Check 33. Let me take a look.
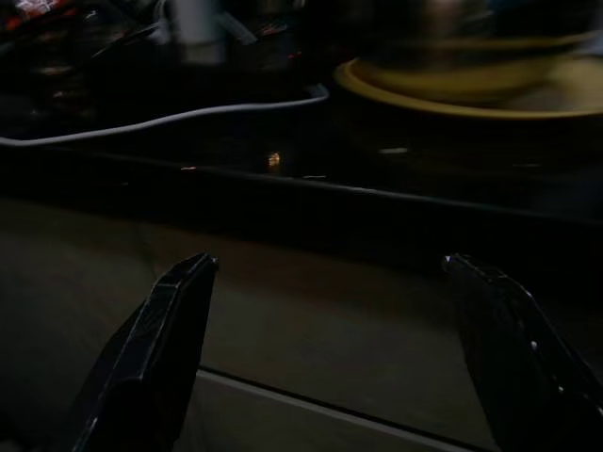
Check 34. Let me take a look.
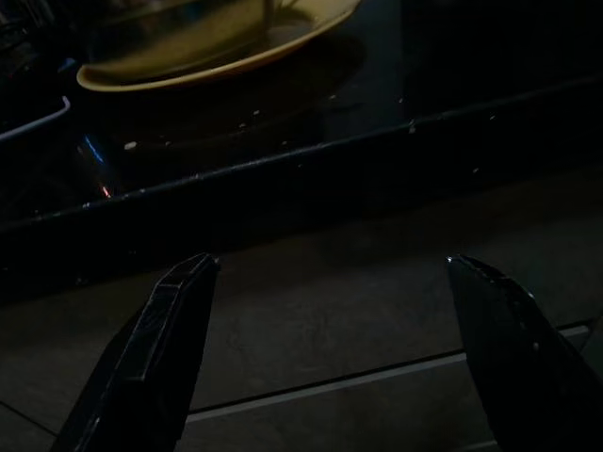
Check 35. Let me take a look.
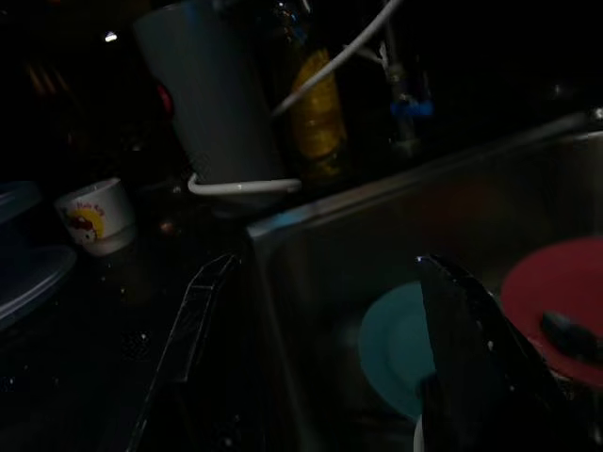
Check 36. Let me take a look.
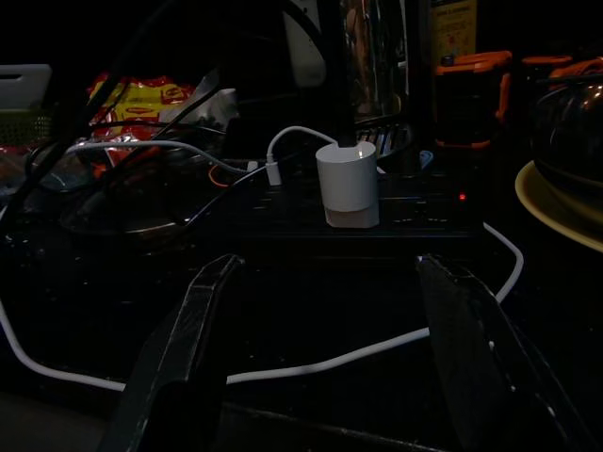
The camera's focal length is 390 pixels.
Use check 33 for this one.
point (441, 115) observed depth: 0.255 m
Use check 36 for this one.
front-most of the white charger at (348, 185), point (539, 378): point (539, 378)
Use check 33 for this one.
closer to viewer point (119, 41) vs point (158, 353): point (158, 353)
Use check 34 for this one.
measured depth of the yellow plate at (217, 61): 0.244 m
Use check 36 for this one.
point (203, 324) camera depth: 0.075 m
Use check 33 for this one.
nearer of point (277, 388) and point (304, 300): point (304, 300)
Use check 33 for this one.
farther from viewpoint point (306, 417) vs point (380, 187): point (306, 417)
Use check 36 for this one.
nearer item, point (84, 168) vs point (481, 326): point (481, 326)
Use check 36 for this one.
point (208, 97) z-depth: 0.500 m
